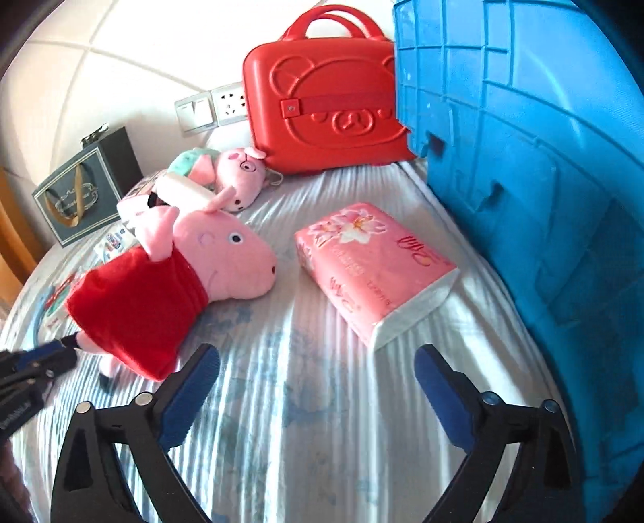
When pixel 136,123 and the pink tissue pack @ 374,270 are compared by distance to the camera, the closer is the pink tissue pack @ 374,270.
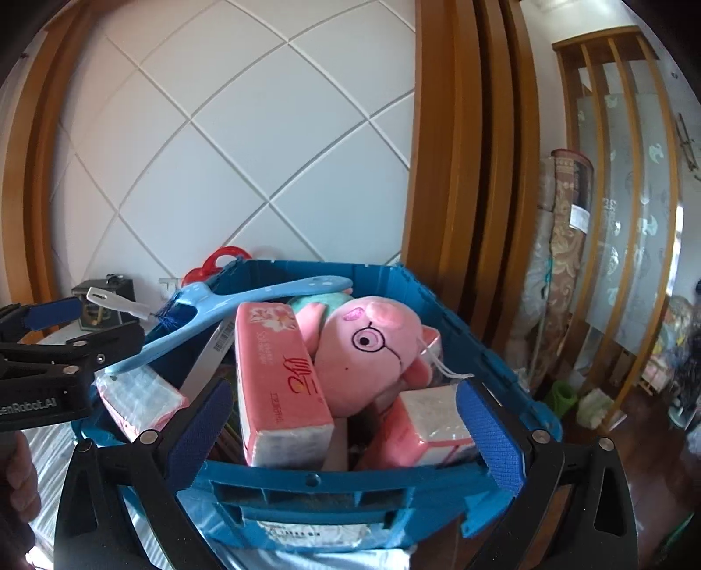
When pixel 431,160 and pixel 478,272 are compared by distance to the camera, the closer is pixel 431,160.
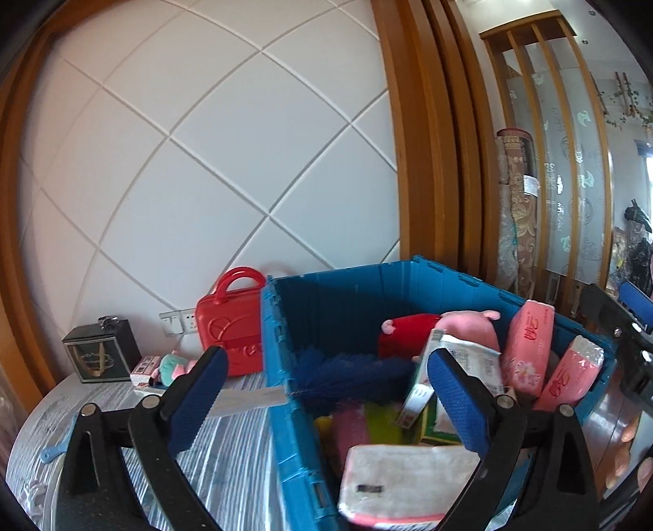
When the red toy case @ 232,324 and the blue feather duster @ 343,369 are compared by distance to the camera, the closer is the blue feather duster.
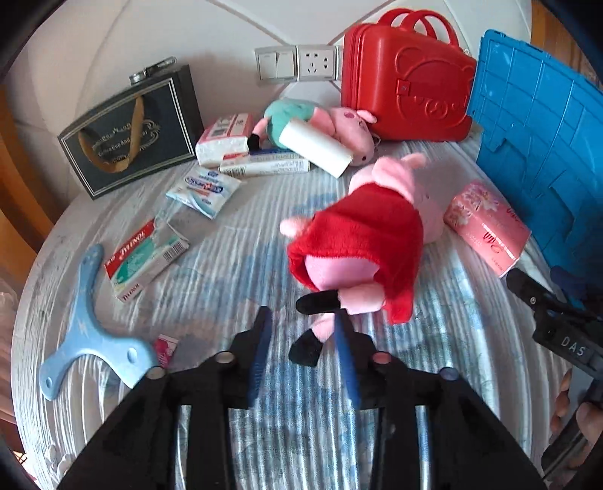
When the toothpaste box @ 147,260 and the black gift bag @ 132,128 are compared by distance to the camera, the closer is the toothpaste box.
